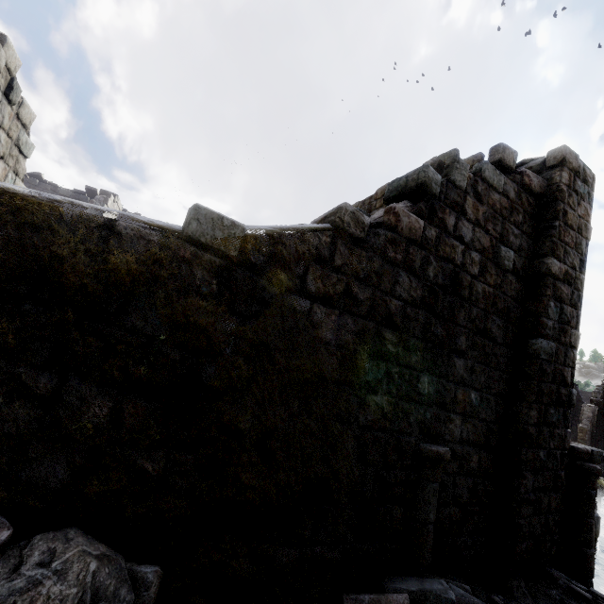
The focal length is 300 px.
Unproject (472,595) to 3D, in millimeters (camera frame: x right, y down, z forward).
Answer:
(2038, 3517, 3613)

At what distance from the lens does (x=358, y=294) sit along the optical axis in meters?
3.68

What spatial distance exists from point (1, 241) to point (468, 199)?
5534mm

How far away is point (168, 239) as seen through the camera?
2682 mm

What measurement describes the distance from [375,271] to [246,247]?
1.68 m

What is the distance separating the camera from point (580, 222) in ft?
18.9

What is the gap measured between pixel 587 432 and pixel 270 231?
115 feet

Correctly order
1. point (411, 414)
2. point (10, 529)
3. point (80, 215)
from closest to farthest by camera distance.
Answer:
1. point (10, 529)
2. point (80, 215)
3. point (411, 414)

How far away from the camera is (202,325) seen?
9.05ft

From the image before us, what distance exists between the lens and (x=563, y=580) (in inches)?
178

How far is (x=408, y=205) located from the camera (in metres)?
4.30

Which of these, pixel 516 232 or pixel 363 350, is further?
pixel 516 232

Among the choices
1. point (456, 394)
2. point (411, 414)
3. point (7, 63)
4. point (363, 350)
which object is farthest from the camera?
point (7, 63)

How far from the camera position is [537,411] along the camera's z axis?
4.89m

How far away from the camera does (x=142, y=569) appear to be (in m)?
2.20

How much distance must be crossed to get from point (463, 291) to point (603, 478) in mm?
33123

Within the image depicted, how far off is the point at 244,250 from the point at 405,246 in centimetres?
227

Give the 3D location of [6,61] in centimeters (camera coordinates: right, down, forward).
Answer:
(-480, -390, 490)

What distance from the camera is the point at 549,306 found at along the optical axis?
5.16 meters

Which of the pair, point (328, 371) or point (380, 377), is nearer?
point (328, 371)

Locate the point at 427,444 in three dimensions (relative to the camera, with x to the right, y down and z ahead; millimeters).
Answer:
(1690, 1918, 4051)

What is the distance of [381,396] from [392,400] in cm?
19

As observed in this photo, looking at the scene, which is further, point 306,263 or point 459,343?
point 459,343
